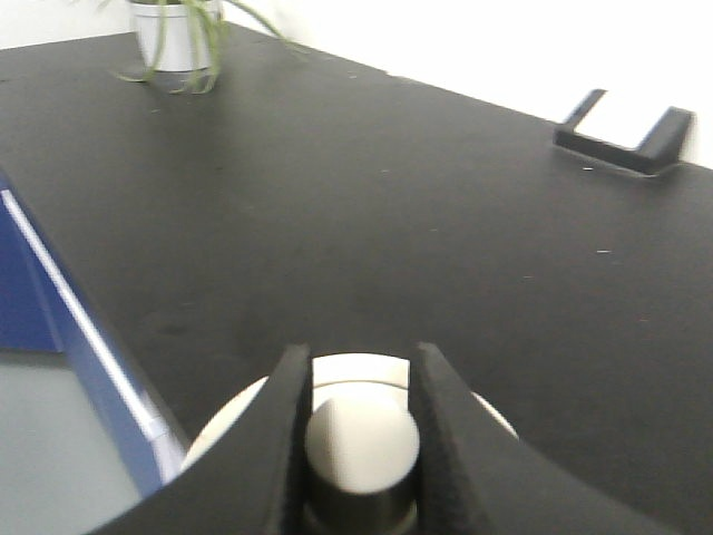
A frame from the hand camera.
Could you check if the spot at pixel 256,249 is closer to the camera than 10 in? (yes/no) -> no
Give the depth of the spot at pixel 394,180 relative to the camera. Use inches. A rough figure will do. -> It's 28 in away.
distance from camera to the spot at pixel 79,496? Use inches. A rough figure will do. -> Looks like 44 in.
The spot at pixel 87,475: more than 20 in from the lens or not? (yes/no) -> yes
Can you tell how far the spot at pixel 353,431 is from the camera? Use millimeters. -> Around 105 mm.
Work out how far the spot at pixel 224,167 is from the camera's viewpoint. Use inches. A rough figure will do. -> It's 30 in away.
